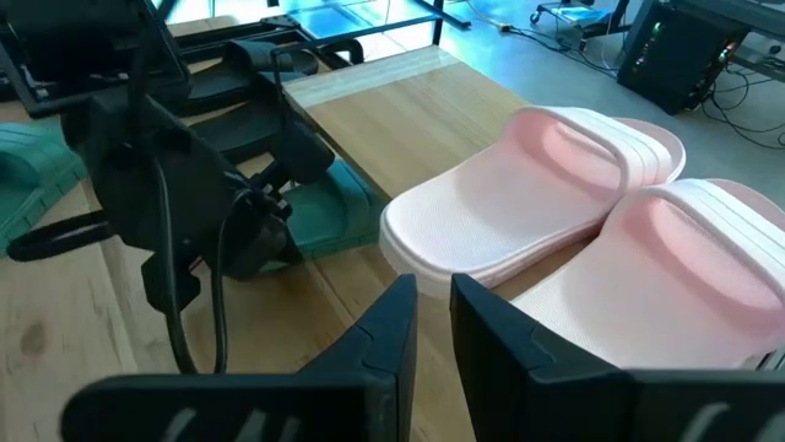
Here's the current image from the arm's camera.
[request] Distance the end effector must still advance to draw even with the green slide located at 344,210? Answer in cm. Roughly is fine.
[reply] That'd be 30 centimeters.
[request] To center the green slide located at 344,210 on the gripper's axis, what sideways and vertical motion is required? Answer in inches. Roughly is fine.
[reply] To line the gripper up with the green slide located at 344,210 in its own frame, it should move 3 inches left and 3 inches down.
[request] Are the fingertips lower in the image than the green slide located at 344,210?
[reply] Yes.
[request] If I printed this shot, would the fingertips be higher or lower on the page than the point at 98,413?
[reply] In the shot, the fingertips appear higher than the point at 98,413.
